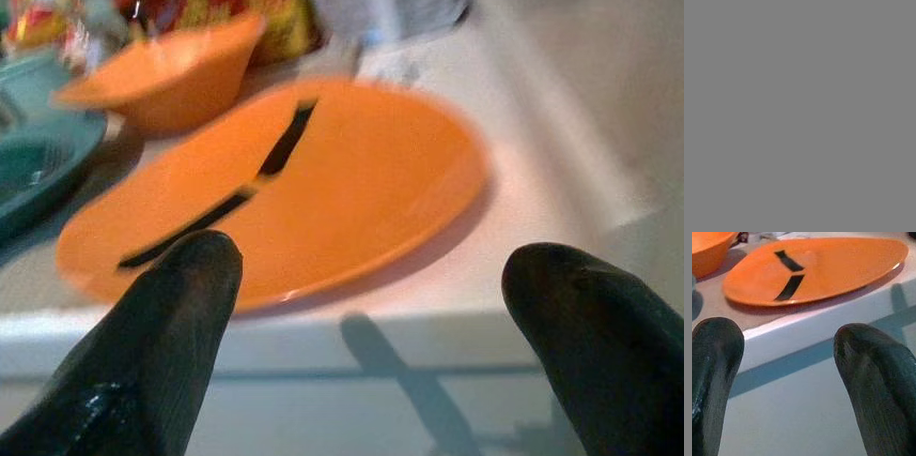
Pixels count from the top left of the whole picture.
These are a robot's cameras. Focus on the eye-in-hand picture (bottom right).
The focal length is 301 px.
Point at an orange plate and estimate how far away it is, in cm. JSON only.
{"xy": [817, 269], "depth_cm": 38.9}
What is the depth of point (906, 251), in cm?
34.7
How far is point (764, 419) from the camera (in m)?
0.35
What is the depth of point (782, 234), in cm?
61.5
